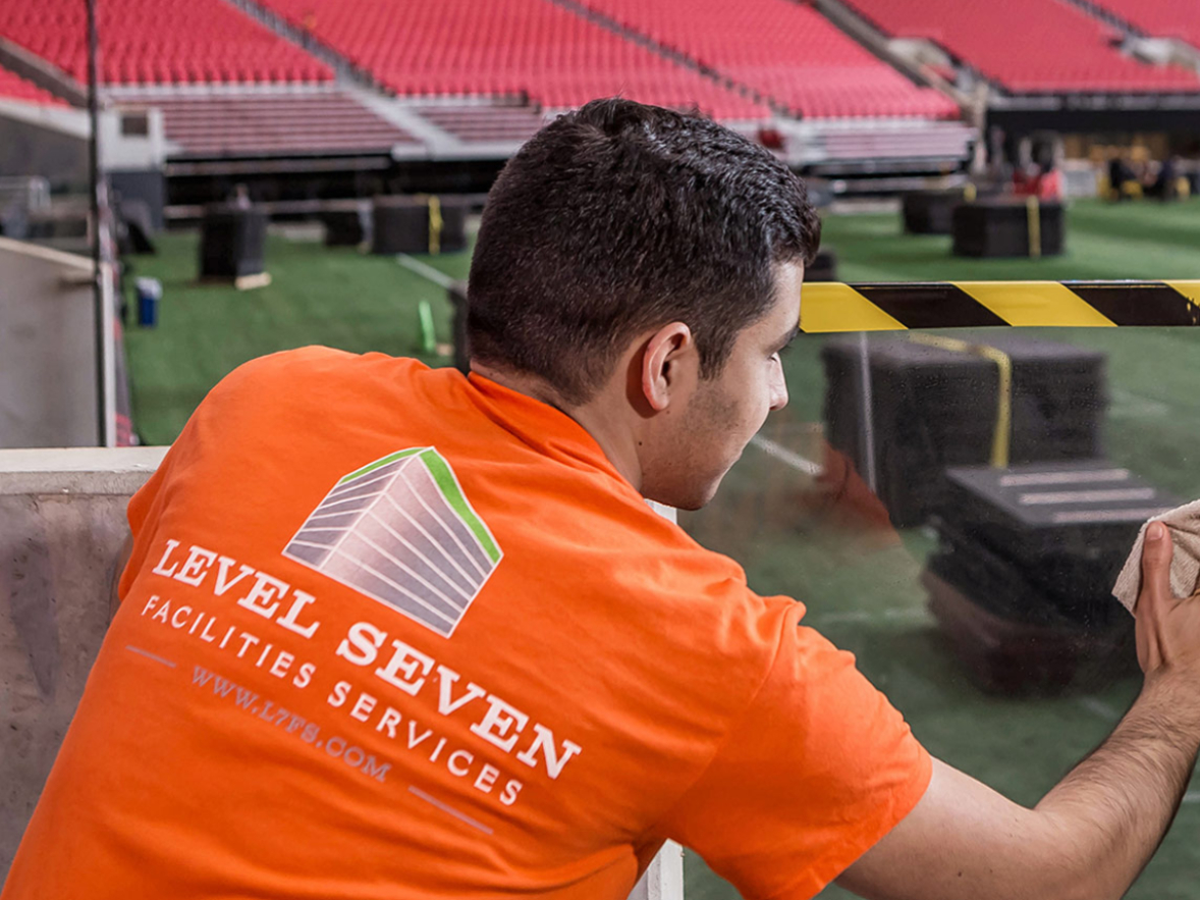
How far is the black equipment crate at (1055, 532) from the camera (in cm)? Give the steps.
Edge pixels: (939, 507), (1173, 507)
True size ≈ 34.2 cm
Size in pixels = 1173 − 939 = 234 px
Focal length ≈ 1530 px
Depth = focal length × true size / size in pixels = 1530 × 34.2 / 234 = 223.6 cm
